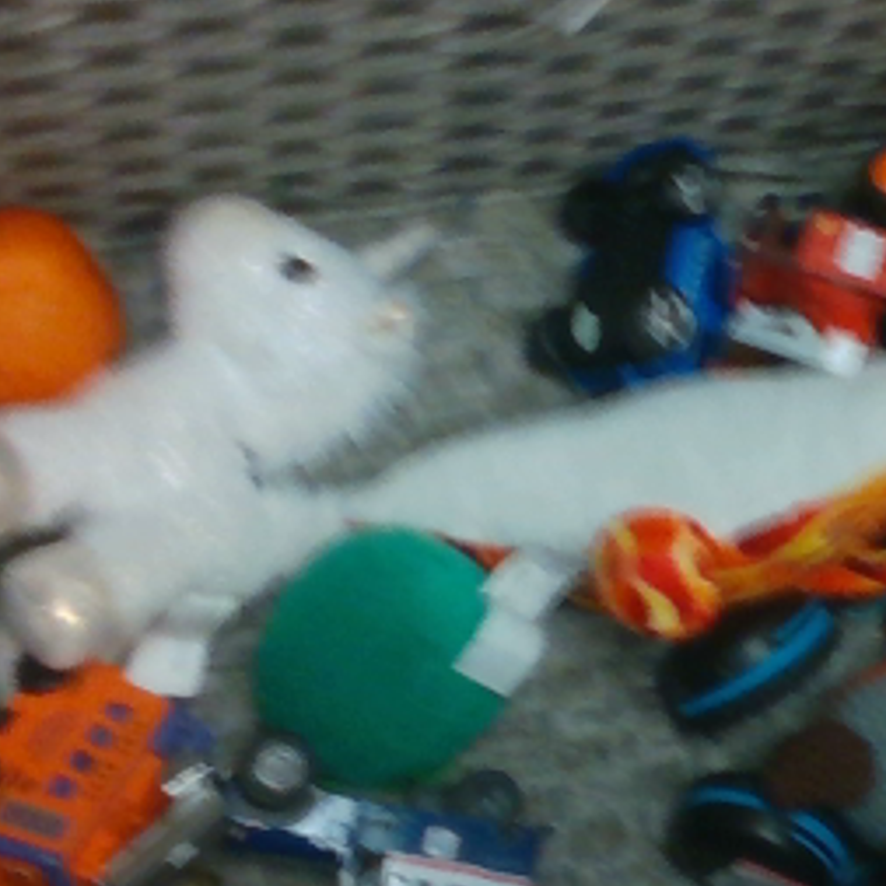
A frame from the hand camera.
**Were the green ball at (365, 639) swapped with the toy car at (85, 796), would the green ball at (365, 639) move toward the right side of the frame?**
No

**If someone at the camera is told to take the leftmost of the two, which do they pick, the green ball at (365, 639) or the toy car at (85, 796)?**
The toy car

